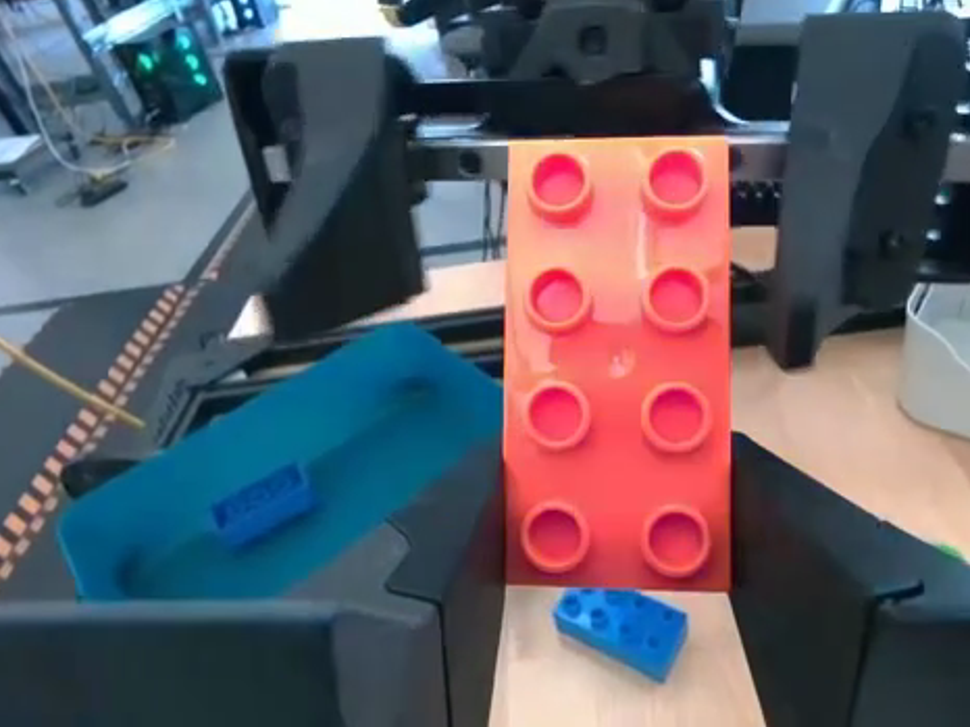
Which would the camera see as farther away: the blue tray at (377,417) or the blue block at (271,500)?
The blue tray
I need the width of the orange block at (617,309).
3.1 cm
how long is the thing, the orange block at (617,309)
6.3 cm
